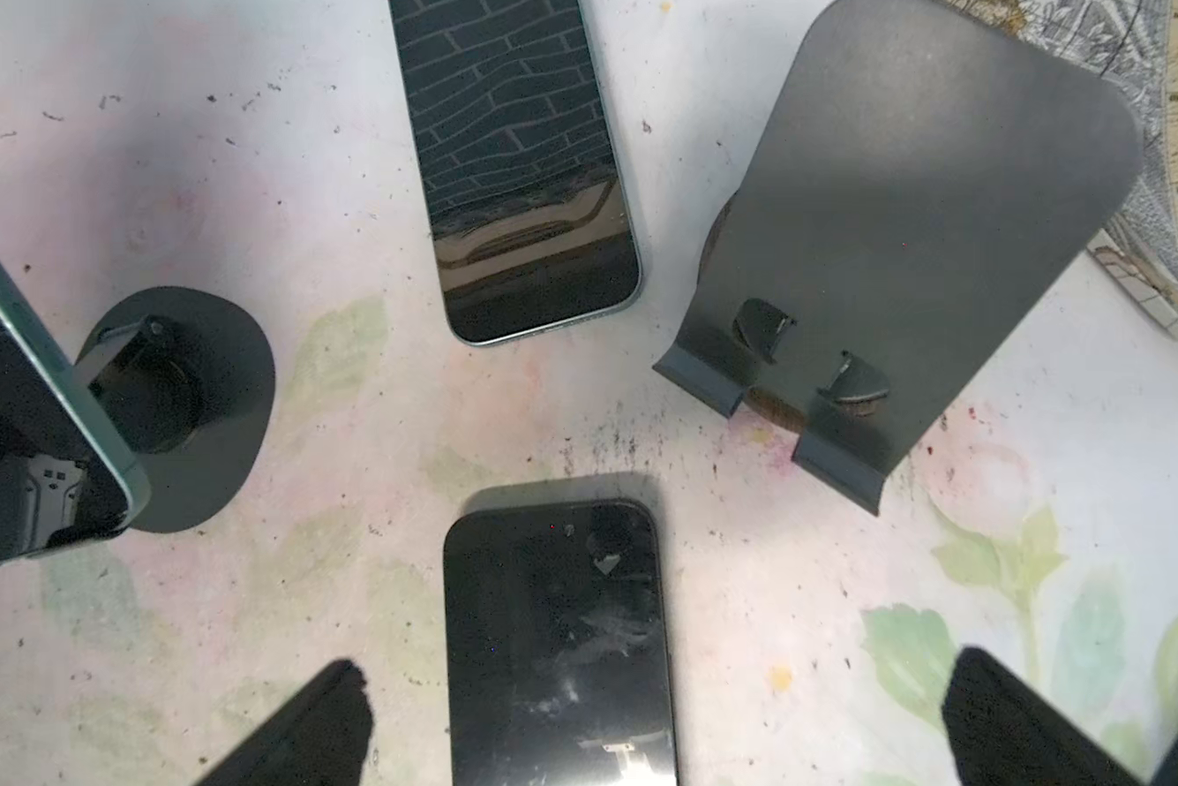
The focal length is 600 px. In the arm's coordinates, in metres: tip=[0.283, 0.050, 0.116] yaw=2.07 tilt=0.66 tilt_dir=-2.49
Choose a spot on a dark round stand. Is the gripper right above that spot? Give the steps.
Dark round stand: at (177, 354)
Going straight down, the gripper lands at: (680, 568)
Offset right in the picture ~ -0.185 m
Offset up in the picture ~ 0.070 m
Picture right, in the arm's axes = (cos(yaw), sin(yaw)) = (cos(2.07), sin(2.07)) = (-0.479, 0.878)
Picture up, in the arm's axes = (-sin(yaw), cos(yaw)) = (-0.878, -0.479)
Move = offset right * picture right + offset up * picture up = -0.185 * (-0.479, 0.878) + 0.070 * (-0.878, -0.479) = (0.027, -0.196) m
New position = tip + move = (0.283, 0.050) + (0.027, -0.196) = (0.310, -0.146) m
Length of the move = sqrt(0.027**2 + (-0.196)**2) = 0.198 m
Lined up (within 0.02 m)? 0.198 >= 0.02, so no
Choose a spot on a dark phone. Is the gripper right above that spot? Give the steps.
Dark phone: at (536, 259)
Going straight down, the gripper lands at: (680, 568)
Offset right in the picture ~ -0.049 m
Offset up in the picture ~ 0.100 m
Picture right, in the arm's axes = (cos(yaw), sin(yaw)) = (cos(2.07), sin(2.07)) = (-0.479, 0.878)
Picture up, in the arm's axes = (-sin(yaw), cos(yaw)) = (-0.878, -0.479)
Move = offset right * picture right + offset up * picture up = -0.049 * (-0.479, 0.878) + 0.100 * (-0.878, -0.479) = (-0.064, -0.091) m
New position = tip + move = (0.283, 0.050) + (-0.064, -0.091) = (0.219, -0.041) m
Length of the move = sqrt((-0.064)**2 + (-0.091)**2) = 0.111 m
Lined up (within 0.02 m)? 0.111 >= 0.02, so no
